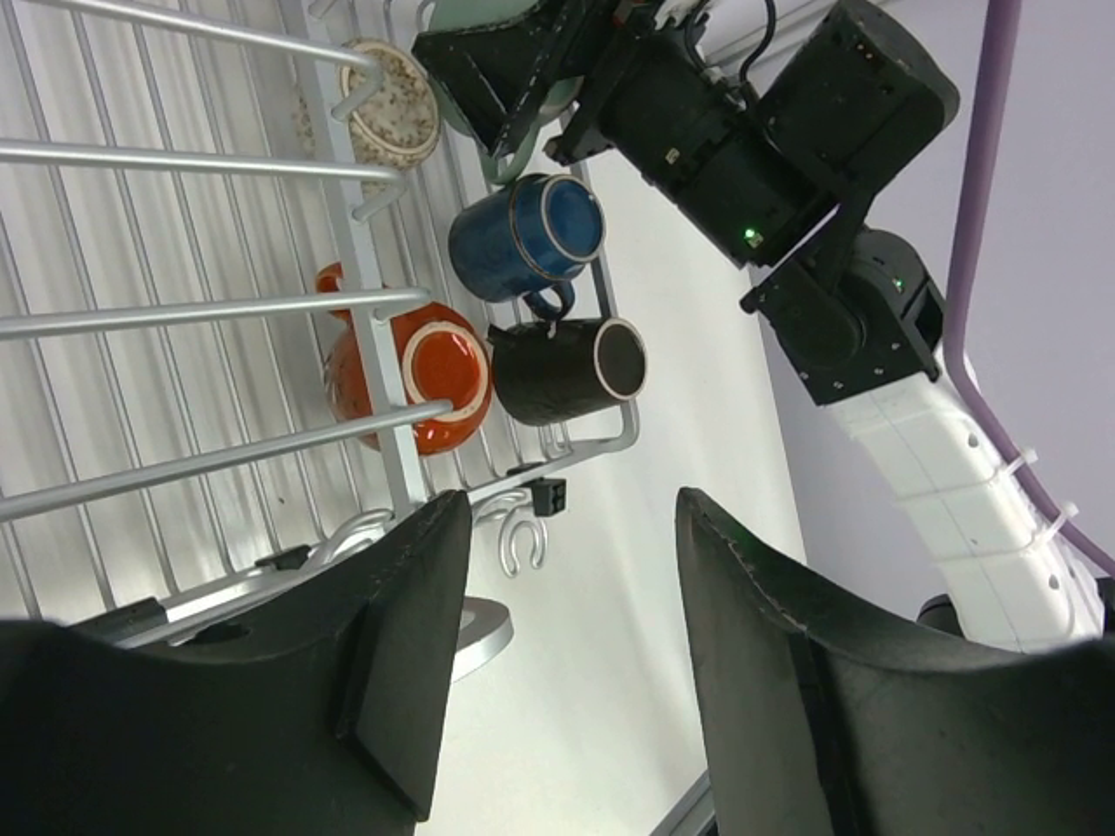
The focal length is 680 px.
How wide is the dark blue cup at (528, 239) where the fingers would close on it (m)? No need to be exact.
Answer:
I'd put it at 0.08 m.
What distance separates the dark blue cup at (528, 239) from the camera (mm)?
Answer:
Its depth is about 372 mm.
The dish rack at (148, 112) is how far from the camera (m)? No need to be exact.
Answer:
Depth: 0.34 m.
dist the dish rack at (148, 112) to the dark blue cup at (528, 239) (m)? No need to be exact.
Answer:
Close to 0.20 m.
